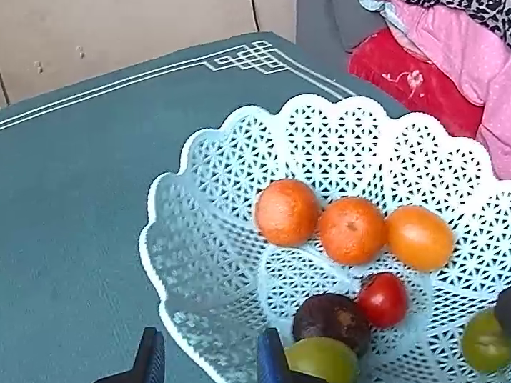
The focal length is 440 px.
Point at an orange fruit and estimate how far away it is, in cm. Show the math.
Pixel: (352, 226)
Edge pixels: (352, 197), (352, 264)
Apparent size = 264 - 197 = 67 px
Real size ≈ 3.6 cm
Distance = focal length * real size / apparent size = 440 * 3.6 / 67 = 23.6 cm
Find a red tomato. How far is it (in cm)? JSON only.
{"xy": [384, 301], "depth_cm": 20.4}
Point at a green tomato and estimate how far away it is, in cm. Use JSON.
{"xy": [328, 359], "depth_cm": 16.6}
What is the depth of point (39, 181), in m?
0.328
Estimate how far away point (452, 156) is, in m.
0.247
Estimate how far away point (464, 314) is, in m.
0.209
